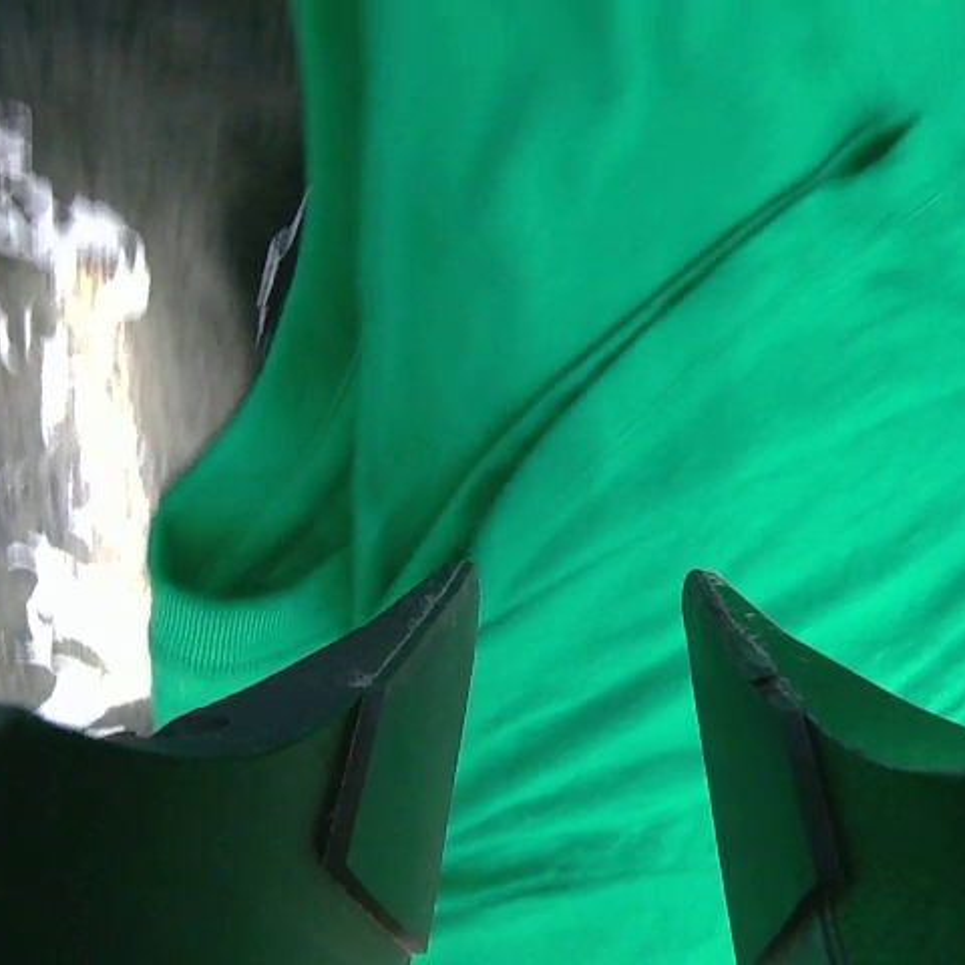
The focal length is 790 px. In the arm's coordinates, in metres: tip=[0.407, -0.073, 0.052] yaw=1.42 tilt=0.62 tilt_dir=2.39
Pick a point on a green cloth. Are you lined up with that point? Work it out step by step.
Green cloth: pixel (630, 326)
Spot straight below the gripper: (532, 533)
Offset right in the picture ≈ 0.024 m
Offset up in the picture ≈ 0.044 m
Picture right, in the arm's axes = (cos(yaw), sin(yaw)) = (cos(1.42), sin(1.42)) = (0.150, 0.989)
Picture up, in the arm's axes = (-sin(yaw), cos(yaw)) = (-0.989, 0.150)
Move = offset right × picture right + offset up × picture up = 0.024 × (0.150, 0.989) + 0.044 × (-0.989, 0.150) = (-0.040, 0.030) m
New position = tip + move = (0.407, -0.073) + (-0.040, 0.030) = (0.367, -0.043) m
Length of the move = √((-0.040)² + 0.030²) = 0.050 m
Lined up (within 0.02 m)? 0.050 ≥ 0.02, so no
